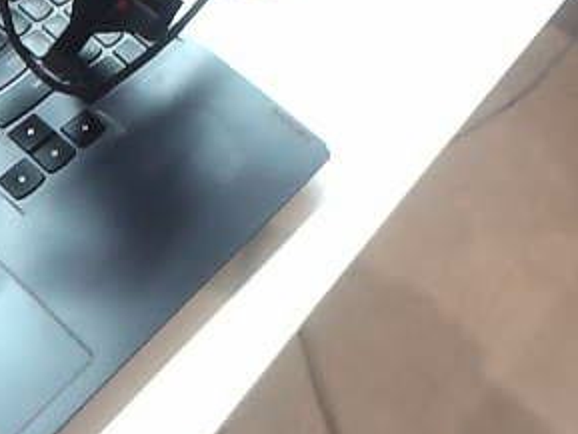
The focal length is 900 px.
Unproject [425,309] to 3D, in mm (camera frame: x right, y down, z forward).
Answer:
(185, 125, 1313)

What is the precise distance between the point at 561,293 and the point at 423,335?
0.715ft

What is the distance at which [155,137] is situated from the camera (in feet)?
1.47

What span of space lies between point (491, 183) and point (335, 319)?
0.34 metres

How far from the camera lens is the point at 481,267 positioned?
135.9 cm

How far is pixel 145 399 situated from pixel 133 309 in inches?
1.59

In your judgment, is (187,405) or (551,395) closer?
(187,405)

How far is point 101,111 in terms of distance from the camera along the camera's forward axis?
44.7 cm

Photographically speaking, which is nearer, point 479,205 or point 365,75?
point 365,75

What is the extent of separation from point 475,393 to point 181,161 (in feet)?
3.01

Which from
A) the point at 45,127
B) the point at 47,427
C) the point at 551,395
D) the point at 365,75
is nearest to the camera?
the point at 47,427

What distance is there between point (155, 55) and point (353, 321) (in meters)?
0.87

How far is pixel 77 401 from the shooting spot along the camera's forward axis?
382 mm

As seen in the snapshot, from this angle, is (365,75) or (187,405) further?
(365,75)

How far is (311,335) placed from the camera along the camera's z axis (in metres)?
1.26

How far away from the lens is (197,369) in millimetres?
420

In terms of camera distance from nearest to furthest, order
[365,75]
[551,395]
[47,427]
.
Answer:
[47,427], [365,75], [551,395]

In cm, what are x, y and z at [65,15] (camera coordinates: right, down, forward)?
(-11.9, -10.8, 46.8)

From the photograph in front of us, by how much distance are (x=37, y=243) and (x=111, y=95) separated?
8.9 centimetres

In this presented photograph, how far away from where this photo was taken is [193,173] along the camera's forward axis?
0.44m

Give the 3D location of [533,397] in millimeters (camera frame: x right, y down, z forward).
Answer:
(317, 235, 1288)

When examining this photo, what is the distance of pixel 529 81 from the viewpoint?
59.98 inches

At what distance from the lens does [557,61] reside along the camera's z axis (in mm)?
1553
